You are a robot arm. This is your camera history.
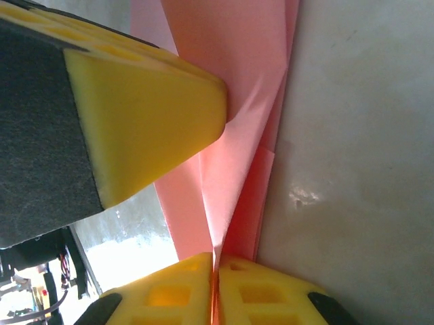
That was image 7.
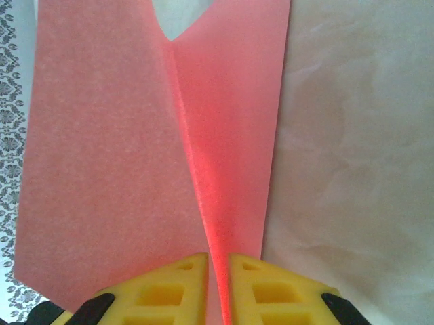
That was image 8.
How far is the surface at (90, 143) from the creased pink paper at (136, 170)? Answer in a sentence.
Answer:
The real-world distance between the surface at (90, 143) and the creased pink paper at (136, 170) is approximately 1.7 centimetres.
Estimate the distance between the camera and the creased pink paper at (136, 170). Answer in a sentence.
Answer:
The range from the camera to the creased pink paper at (136, 170) is 9.3 centimetres.
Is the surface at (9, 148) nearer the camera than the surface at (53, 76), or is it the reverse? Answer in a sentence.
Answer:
Of the surface at (9, 148) and the surface at (53, 76), the lower depth value goes to the surface at (53, 76).
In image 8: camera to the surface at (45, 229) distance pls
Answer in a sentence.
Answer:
The surface at (45, 229) sits 7.8 centimetres from the camera.
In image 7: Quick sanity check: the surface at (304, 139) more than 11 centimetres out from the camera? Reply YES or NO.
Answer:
NO
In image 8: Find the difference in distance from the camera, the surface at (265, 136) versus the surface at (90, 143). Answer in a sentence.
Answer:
Measured from the camera, the surface at (265, 136) sits behind the surface at (90, 143) by 2.5 centimetres.
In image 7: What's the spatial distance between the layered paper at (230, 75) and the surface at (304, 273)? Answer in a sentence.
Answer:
The vector from the layered paper at (230, 75) to the surface at (304, 273) has a length of 5.9 centimetres.
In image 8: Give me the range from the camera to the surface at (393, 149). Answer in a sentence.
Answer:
The distance from the camera to the surface at (393, 149) is 7.6 centimetres.
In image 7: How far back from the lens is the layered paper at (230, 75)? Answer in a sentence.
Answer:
The layered paper at (230, 75) sits 7.8 centimetres from the camera.
